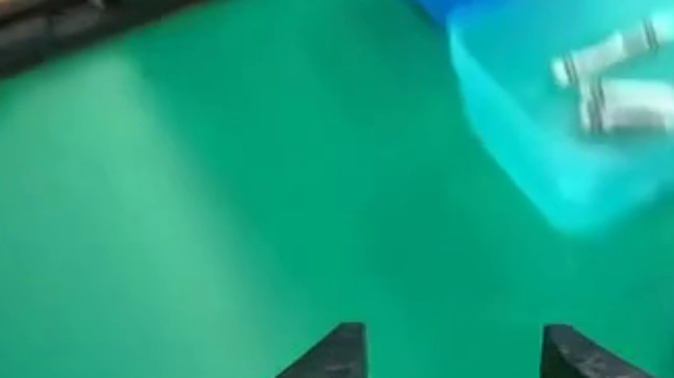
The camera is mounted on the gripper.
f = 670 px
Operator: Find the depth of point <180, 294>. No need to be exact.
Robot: 36cm.
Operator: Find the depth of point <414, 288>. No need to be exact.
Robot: 34cm.
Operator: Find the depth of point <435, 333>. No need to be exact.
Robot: 32cm.
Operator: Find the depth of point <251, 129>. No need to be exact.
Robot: 43cm.
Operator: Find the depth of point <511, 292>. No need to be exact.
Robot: 33cm.
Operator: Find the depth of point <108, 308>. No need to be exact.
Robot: 36cm.
